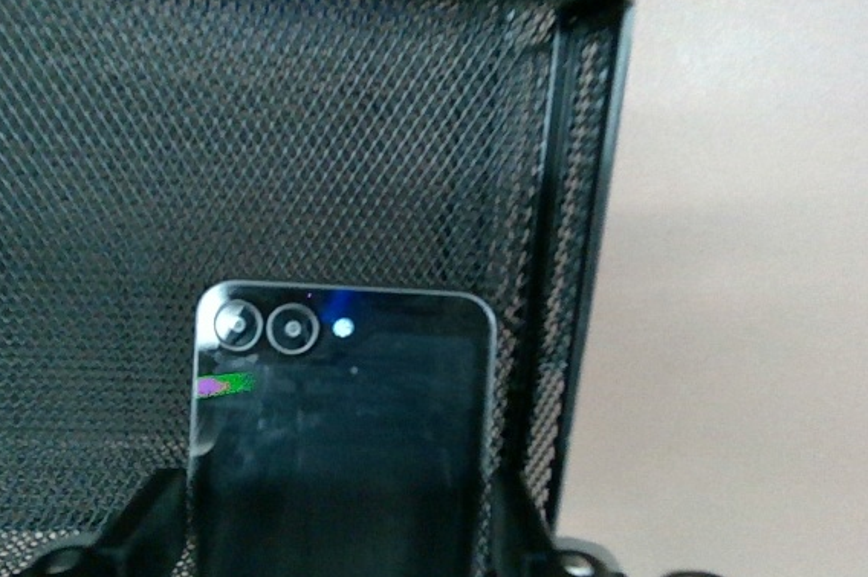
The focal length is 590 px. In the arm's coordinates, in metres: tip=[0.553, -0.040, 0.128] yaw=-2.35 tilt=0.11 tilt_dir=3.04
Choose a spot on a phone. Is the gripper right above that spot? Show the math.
Phone: at (340, 400)
Where the gripper would land: (344, 492)
Offset right in the image ≈ 0.000 m
Offset up in the image ≈ 0.035 m
Image right, in the arm's axes = (cos(yaw), sin(yaw)) = (cos(-2.35), sin(-2.35)) = (-0.703, -0.711)
Image up, in the arm's axes = (-sin(yaw), cos(yaw)) = (0.711, -0.703)
Move = offset right · image right + offset up · image up = 0.000 · (-0.703, -0.711) + 0.035 · (0.711, -0.703) = (0.025, -0.025) m
New position = tip + move = (0.553, -0.040) + (0.025, -0.025) = (0.578, -0.065) m
Distance to move = √(0.025² + (-0.025)²) = 0.035 m
Lined up (within 0.02 m)? 0.035 ≥ 0.02, so no
